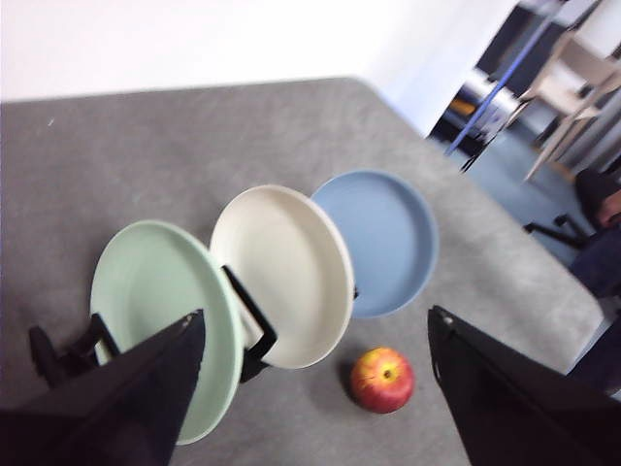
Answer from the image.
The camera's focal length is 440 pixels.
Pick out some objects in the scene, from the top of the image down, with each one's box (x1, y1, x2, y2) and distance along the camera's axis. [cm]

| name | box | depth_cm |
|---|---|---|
| blue plate | [311, 170, 439, 317] | 58.5 |
| red apple | [350, 347, 415, 414] | 50.9 |

